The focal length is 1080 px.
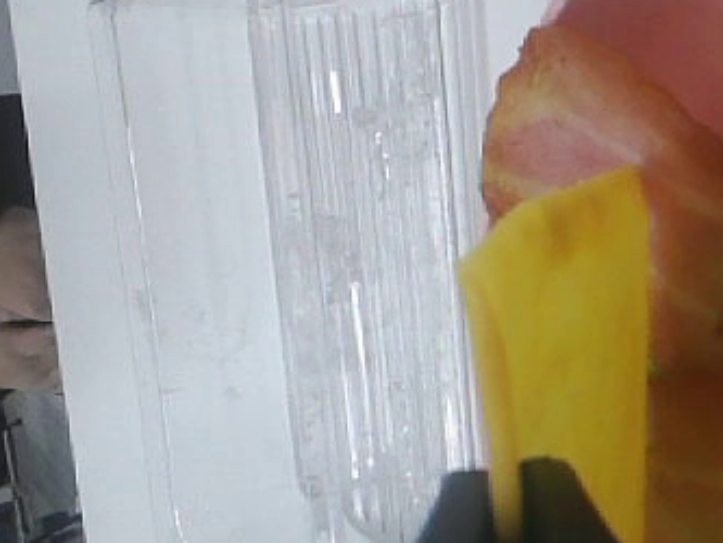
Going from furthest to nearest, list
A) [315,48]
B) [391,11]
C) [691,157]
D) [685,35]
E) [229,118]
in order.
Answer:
[229,118], [315,48], [391,11], [685,35], [691,157]

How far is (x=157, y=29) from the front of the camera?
14.52 inches

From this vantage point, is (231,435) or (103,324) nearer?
(231,435)

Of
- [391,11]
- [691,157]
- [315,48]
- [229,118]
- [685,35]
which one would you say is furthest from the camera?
[229,118]

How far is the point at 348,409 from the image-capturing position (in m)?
0.350

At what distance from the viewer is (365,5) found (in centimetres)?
29.5

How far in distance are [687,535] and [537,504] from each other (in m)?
0.077

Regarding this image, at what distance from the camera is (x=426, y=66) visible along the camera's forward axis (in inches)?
10.83

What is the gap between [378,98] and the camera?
298mm

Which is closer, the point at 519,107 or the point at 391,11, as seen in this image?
the point at 519,107

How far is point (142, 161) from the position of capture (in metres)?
0.374

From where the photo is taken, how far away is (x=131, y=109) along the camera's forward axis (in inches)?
14.26

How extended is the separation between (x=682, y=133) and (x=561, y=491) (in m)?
0.071

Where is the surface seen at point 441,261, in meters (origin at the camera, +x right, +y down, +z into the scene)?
(0.021, -0.003, 0.284)

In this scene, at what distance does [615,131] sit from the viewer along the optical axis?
171mm

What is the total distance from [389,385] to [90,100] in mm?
286

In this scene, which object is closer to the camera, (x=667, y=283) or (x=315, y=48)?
(x=667, y=283)

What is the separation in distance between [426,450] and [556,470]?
0.197m

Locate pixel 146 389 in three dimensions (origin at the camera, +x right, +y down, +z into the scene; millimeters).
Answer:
(-73, 40, 383)

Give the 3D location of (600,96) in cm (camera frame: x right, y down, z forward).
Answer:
(3.8, -2.8, 17.2)

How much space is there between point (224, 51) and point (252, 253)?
0.233 ft

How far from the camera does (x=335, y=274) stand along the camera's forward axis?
0.341 m

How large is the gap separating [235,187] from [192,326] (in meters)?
0.052
